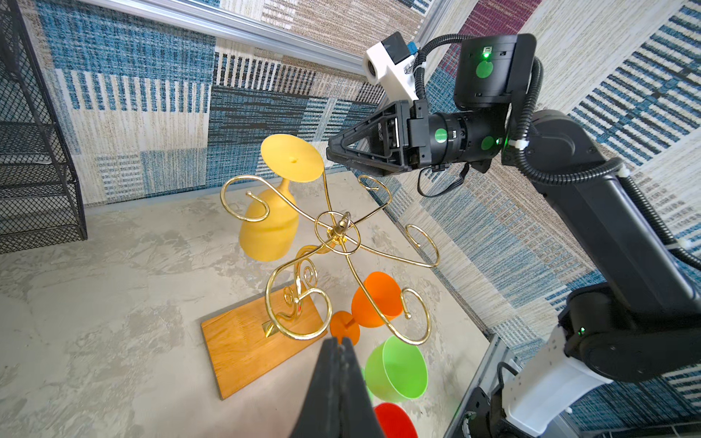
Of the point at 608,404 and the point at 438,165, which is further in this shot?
the point at 608,404

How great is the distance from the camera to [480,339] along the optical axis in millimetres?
715

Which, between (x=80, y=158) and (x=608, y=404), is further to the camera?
(x=608, y=404)

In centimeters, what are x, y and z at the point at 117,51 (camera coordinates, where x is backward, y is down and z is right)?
(-37.8, -23.1, -33.7)

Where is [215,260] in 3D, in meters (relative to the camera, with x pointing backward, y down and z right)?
(-0.531, 0.097, -0.261)

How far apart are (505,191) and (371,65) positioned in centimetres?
56.5

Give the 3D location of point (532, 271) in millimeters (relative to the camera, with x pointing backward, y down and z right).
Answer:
(-655, 149, 526)

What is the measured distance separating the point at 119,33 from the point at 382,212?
0.766 m

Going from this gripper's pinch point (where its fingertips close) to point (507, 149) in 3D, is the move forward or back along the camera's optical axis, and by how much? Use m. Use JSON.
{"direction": "forward", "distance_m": 0.171}

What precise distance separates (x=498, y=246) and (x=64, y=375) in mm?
925

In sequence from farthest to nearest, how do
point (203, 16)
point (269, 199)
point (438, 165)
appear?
point (203, 16) → point (269, 199) → point (438, 165)

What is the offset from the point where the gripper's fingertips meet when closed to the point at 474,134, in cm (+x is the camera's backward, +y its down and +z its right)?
(-18.6, -13.4, 15.9)

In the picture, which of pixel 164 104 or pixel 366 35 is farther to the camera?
pixel 366 35

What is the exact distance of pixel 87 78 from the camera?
1.244 ft

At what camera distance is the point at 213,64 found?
47.0 centimetres

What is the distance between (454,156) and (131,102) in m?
0.536

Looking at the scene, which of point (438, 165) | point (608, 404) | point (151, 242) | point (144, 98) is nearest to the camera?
point (438, 165)

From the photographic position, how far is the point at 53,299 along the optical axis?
384mm

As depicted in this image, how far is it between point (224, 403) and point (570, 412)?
2.923 feet

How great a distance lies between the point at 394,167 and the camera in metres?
0.261

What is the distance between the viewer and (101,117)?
42.4 cm

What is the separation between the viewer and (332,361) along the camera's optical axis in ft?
0.251

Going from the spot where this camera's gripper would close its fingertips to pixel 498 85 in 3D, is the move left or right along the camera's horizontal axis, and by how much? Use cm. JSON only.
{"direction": "right", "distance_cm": 17.1}

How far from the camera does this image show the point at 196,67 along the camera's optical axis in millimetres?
457

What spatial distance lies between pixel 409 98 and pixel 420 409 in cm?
57.1

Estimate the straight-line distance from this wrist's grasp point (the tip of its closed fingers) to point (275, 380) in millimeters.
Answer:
433

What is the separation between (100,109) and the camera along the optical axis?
1.365ft
